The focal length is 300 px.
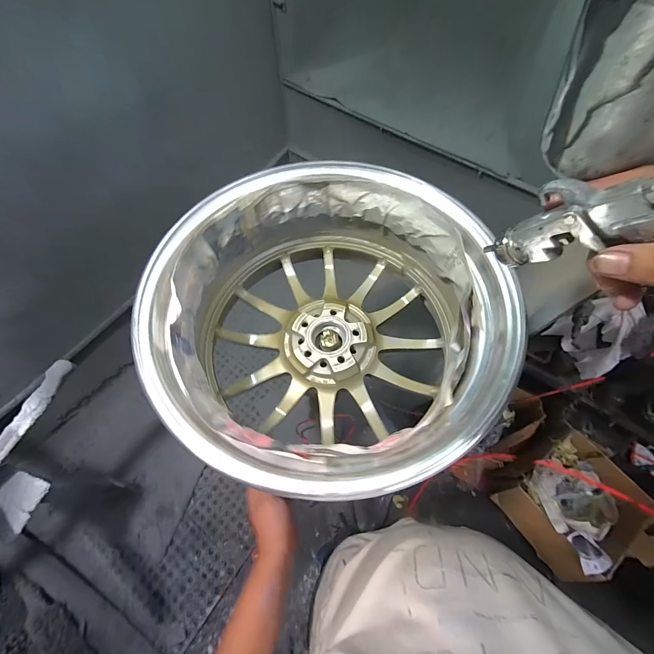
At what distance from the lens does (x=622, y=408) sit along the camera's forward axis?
1057mm

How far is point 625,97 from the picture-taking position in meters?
0.14

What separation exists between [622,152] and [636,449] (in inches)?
80.35

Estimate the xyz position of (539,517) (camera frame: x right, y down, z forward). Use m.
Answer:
(0.794, 0.712, 1.108)

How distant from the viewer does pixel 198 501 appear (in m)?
1.29

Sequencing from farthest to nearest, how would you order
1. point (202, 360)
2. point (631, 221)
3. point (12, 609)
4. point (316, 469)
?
point (12, 609) > point (202, 360) > point (316, 469) > point (631, 221)

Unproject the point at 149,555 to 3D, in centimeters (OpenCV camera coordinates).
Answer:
(-73.0, 94.0, 122.1)

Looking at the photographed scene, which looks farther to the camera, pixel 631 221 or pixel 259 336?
pixel 259 336

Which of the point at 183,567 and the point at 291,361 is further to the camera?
the point at 183,567

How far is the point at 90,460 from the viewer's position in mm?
1489

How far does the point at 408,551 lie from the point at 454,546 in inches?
2.10

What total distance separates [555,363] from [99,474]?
6.529 ft

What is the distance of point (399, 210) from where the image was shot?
1.639 ft

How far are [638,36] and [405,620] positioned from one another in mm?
425

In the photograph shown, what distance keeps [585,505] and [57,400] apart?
2.33 metres

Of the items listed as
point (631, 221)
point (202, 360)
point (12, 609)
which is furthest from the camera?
point (12, 609)

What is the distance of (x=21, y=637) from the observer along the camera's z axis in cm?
94.9

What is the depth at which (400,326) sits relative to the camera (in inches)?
59.23

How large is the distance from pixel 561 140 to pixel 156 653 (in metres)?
1.77

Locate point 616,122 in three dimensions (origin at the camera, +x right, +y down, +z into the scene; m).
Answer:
(0.149, -0.105, 0.153)

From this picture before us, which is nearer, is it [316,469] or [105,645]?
[316,469]

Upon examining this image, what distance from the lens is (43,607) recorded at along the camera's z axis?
1080 millimetres

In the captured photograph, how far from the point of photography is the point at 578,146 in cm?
17.3
